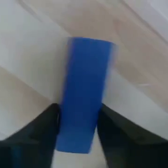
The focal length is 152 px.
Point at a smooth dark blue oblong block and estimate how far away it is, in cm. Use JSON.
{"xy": [86, 91], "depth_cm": 8.9}
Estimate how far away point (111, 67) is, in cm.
9.8
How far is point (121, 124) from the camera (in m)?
0.073
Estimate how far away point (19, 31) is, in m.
0.092
